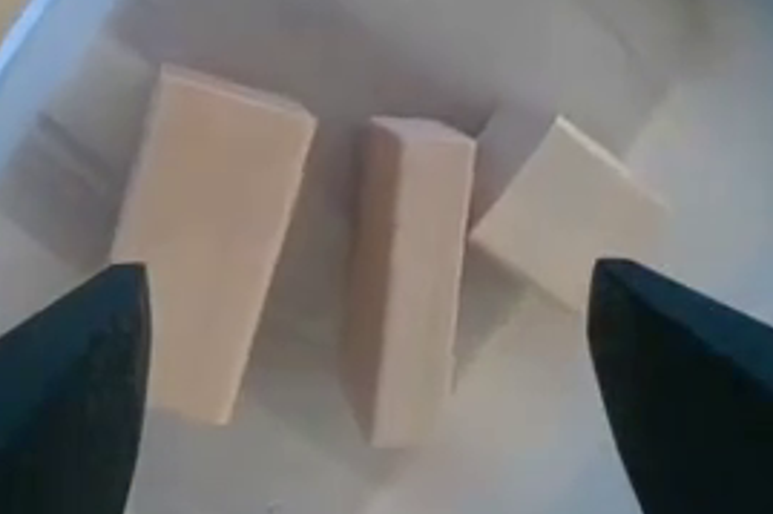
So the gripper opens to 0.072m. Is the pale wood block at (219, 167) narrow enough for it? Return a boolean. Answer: true
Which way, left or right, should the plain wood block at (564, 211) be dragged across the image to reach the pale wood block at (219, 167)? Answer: left
